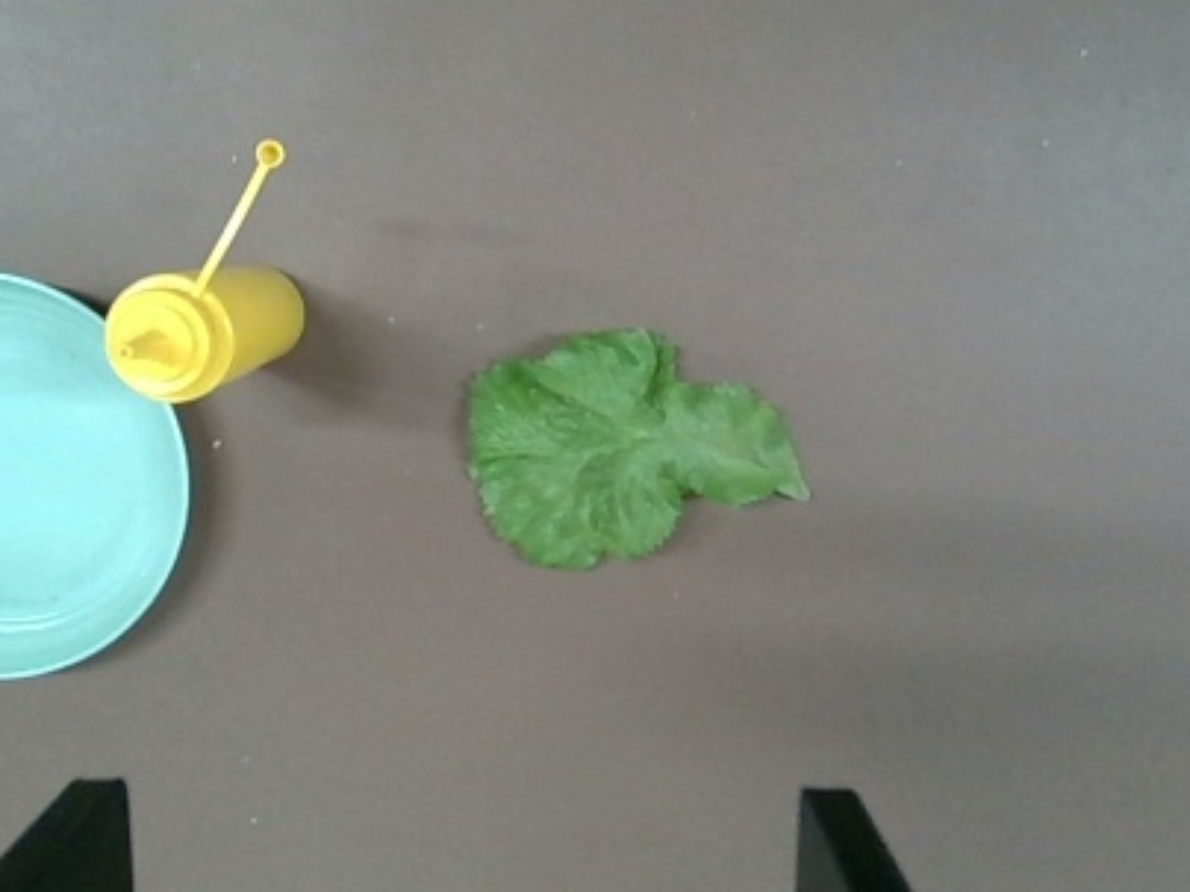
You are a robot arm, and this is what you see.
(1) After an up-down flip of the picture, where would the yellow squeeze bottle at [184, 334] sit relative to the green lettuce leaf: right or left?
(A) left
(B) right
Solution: A
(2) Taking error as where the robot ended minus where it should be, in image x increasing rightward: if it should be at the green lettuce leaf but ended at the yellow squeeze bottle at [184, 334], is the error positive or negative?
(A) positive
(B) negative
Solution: B
